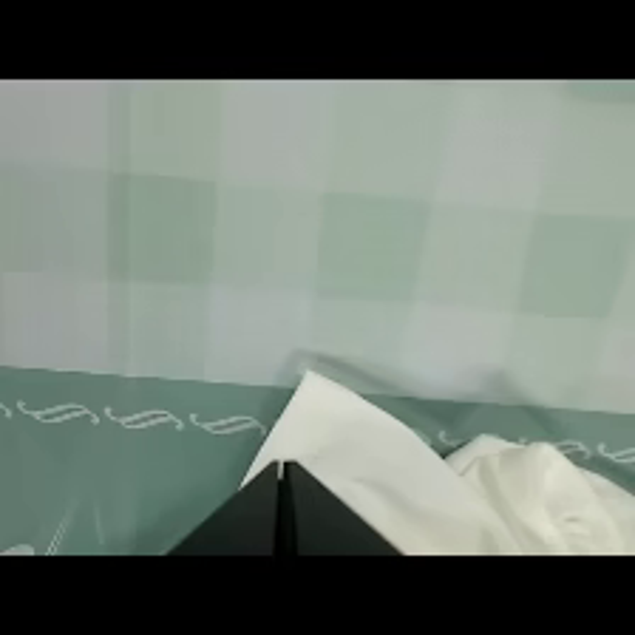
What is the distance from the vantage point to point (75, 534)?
31.9cm

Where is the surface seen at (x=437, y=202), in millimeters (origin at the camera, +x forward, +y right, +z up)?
(271, 68, 63)

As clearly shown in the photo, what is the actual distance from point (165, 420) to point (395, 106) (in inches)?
6.64

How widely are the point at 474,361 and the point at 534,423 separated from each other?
45 mm

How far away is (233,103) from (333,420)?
0.140 metres

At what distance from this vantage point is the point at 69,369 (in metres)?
0.293

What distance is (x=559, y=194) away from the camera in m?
0.272

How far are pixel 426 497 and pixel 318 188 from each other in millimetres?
142

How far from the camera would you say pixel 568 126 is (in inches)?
10.29

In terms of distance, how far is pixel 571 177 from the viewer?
269 mm

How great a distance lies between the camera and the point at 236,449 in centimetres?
30.9

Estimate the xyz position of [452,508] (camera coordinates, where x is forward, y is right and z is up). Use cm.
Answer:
(28.9, 7.9, -7.0)

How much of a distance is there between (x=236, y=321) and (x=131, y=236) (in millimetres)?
58

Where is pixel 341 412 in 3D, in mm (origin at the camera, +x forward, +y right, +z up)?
(292, 30, -27)

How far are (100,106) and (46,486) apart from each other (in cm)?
17.4

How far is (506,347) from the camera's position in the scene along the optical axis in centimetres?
29.7

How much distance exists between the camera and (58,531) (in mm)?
317

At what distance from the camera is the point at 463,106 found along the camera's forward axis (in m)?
0.257
